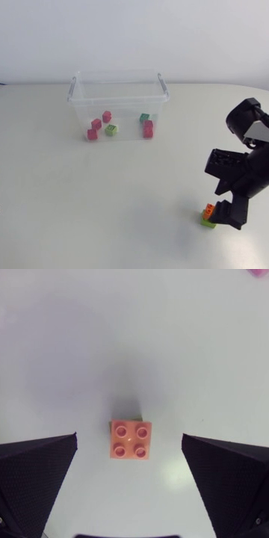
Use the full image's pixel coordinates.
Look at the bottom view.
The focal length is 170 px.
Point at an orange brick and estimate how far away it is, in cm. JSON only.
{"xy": [131, 440], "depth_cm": 13.4}
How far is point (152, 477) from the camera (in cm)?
16.7
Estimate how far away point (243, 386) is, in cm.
16.7
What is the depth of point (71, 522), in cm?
16.8
